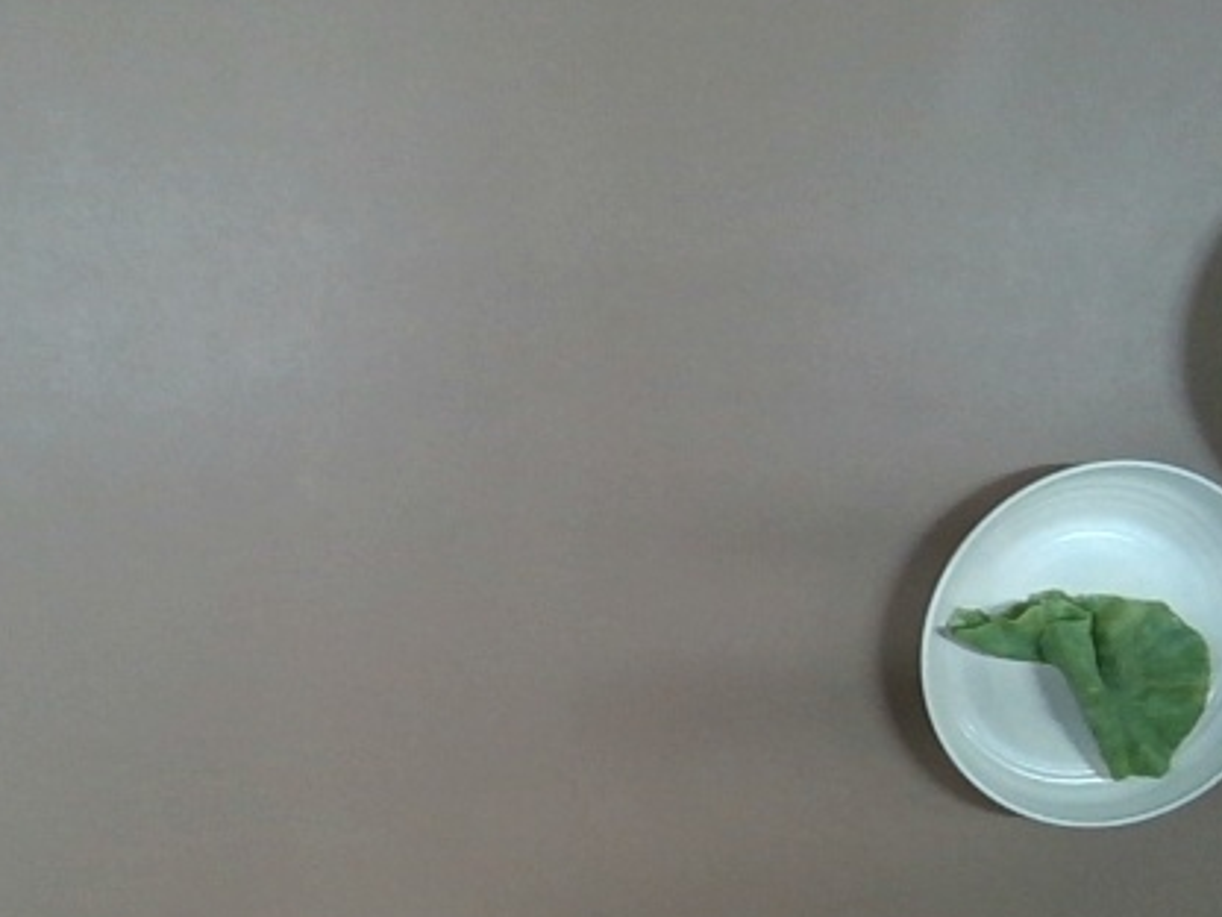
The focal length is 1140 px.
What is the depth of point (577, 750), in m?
0.632
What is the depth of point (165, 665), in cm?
62.5
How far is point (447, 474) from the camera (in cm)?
60.5
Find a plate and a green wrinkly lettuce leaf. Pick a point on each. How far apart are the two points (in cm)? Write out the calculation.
Plate: pixel (1105, 527), depth ≈ 59.9 cm
Green wrinkly lettuce leaf: pixel (1138, 665), depth ≈ 59.9 cm
Gap in the image plane ≈ 7.5 cm
Depth gap = 59.9 − 59.9 = 0.0 cm
Straight-line distance = √(gap in the image plane² + depth gap²) = √(7.5² + 0.0²) = 7.5 cm
